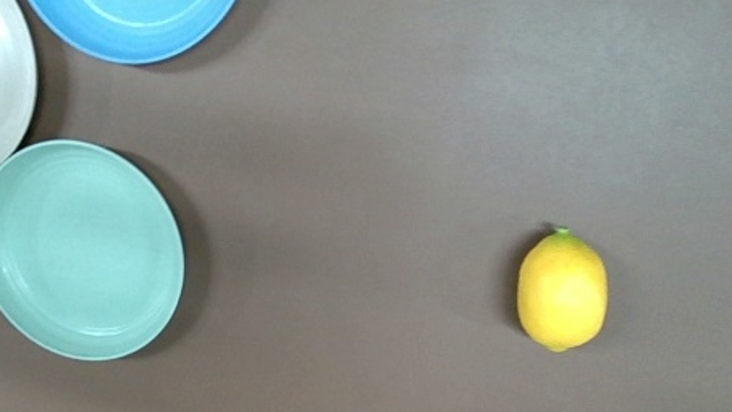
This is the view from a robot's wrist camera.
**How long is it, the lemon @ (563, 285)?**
around 0.089 m

